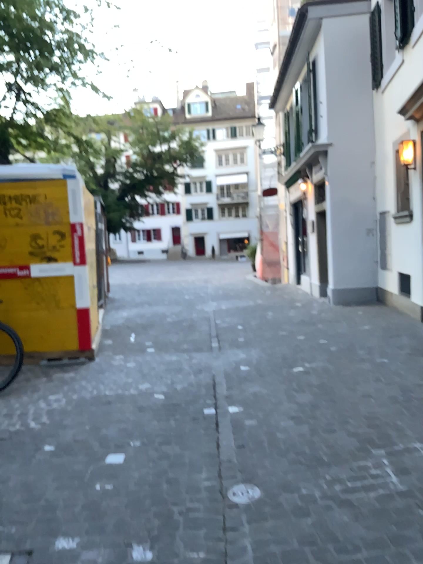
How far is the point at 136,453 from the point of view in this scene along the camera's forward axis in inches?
122

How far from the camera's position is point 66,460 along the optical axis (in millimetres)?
3035

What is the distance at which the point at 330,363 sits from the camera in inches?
192

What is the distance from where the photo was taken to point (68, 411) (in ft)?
13.1

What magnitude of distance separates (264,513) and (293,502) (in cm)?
17

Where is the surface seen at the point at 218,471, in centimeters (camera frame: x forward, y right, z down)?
(280, 4, 115)

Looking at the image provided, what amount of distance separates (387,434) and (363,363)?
1.76 metres

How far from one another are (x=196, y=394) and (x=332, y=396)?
1.22m

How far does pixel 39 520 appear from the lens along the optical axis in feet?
7.72

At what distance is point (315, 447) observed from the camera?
9.78ft

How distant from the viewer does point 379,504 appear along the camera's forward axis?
7.52ft

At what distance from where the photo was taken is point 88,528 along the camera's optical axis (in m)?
2.26

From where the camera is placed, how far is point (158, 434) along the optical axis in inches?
135

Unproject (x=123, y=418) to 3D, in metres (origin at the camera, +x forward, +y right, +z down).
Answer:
(3.79, -0.69, 1.14)

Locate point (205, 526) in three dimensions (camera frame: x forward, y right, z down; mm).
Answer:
(2252, -27, 1187)
